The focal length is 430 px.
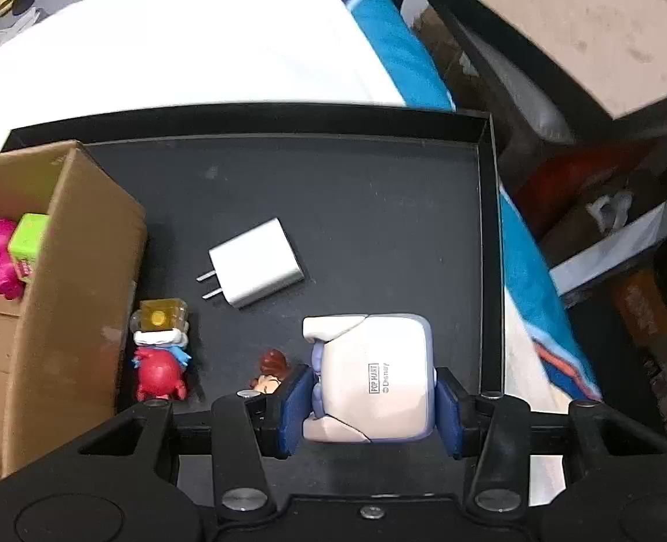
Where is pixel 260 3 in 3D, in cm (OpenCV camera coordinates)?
(-7.7, -26.2, 36.5)

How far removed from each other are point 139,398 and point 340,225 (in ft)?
0.545

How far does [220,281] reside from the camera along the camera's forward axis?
0.252 meters

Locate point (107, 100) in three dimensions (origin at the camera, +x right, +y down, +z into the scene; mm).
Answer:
(-217, -160, 348)

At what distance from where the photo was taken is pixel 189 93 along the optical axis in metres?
0.336

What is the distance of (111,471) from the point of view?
0.060 meters

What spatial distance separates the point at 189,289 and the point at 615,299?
0.641m

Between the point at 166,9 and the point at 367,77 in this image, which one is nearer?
the point at 367,77

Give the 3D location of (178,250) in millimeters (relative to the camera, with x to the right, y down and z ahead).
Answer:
(-105, -14, 282)

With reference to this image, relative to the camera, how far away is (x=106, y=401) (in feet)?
0.741

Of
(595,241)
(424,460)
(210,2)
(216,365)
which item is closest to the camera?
(424,460)

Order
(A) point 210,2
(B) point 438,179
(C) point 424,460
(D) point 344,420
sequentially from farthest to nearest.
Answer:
(A) point 210,2
(B) point 438,179
(C) point 424,460
(D) point 344,420

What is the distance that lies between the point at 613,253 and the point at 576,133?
0.271 meters

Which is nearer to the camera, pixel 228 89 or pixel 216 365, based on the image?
pixel 216 365

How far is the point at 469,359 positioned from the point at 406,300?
0.171 feet

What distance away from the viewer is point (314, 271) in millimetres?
270

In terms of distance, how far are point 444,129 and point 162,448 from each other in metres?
0.267

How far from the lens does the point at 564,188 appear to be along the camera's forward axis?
1.712ft

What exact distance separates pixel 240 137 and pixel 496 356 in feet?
0.758

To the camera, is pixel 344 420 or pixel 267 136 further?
pixel 267 136

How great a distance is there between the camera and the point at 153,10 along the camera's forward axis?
0.388 m

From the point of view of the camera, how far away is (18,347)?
0.163 meters

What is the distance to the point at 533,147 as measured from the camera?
342 millimetres
